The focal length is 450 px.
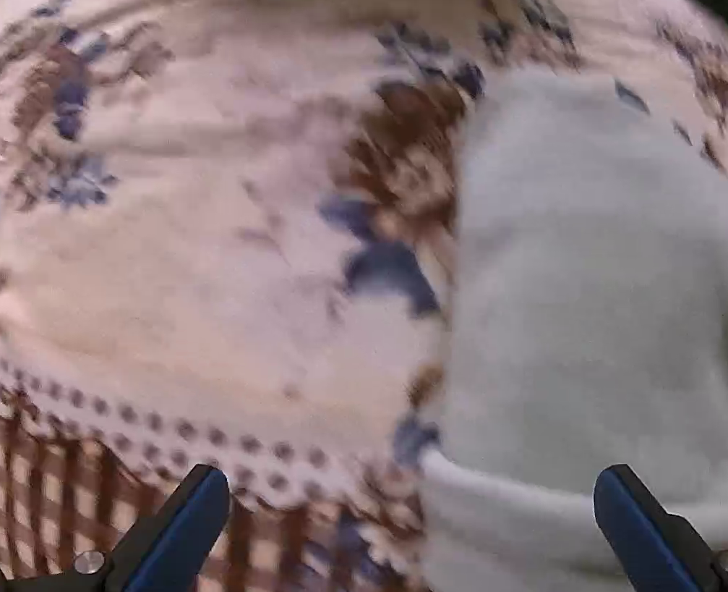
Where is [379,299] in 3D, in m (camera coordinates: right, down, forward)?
(0.010, 0.002, 0.281)

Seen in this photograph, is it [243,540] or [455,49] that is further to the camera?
[455,49]

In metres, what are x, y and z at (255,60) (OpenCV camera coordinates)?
(-0.095, -0.198, 0.330)

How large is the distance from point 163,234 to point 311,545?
22.0cm

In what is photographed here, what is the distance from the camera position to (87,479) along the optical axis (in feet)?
0.74

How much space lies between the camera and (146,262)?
274 millimetres

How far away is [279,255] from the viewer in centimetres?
28.3

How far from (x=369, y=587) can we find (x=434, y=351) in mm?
151

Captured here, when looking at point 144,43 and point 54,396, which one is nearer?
point 54,396

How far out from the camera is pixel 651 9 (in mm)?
418

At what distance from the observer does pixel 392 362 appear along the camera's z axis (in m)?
0.27

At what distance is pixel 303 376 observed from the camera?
10.30 inches

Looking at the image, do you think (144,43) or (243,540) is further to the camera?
(144,43)

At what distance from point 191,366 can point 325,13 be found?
32.5 centimetres

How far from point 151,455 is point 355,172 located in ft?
0.75

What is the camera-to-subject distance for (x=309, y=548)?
0.23 meters

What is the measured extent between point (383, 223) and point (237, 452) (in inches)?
6.80

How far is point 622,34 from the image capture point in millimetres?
388

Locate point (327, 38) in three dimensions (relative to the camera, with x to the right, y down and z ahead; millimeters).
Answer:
(-37, -225, 342)

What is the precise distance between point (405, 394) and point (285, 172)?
0.17 m

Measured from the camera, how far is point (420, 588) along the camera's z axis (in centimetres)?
22.0
